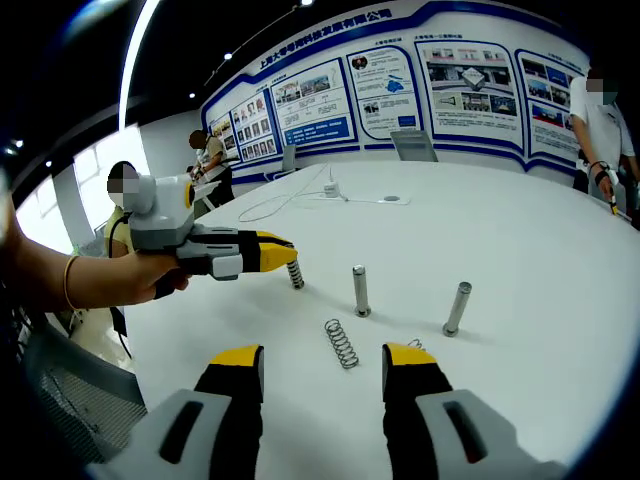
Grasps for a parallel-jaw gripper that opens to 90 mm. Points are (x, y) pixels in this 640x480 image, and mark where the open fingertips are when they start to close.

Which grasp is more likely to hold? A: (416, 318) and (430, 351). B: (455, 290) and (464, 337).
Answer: B

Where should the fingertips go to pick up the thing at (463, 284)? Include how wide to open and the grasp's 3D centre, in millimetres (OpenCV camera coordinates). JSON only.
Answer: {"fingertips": [[438, 312], [475, 315]], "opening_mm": 36, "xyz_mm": [115, 57, 149]}

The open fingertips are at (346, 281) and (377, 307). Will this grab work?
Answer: Yes

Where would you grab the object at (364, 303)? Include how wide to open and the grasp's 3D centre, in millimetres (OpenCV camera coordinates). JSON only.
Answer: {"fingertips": [[341, 295], [381, 290]], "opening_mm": 39, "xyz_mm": [37, 45, 200]}

